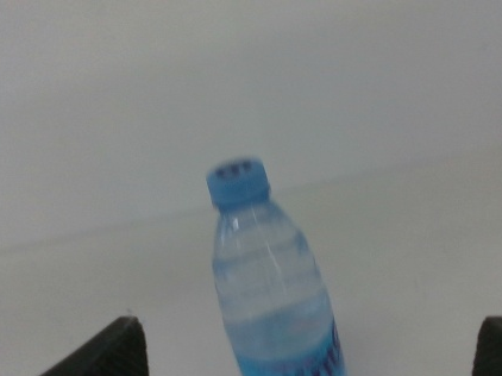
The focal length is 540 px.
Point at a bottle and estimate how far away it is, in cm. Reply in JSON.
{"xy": [275, 304], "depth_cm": 29.2}
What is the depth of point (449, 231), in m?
0.492
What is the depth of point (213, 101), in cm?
60.9
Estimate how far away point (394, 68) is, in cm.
59.1
